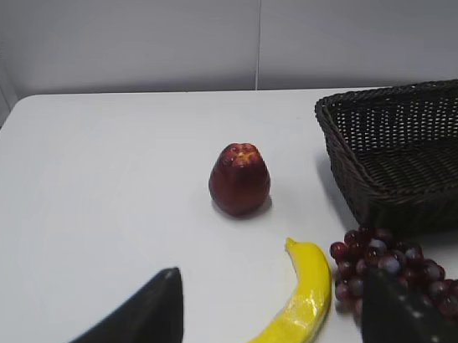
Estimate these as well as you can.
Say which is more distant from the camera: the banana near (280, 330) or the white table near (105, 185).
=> That's the white table.
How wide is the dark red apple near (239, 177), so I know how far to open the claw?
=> 7.3 centimetres, roughly.
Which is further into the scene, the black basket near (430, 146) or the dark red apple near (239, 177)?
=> The black basket, I'd say.
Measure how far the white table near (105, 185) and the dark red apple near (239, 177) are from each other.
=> Roughly 19.1 centimetres in a straight line.
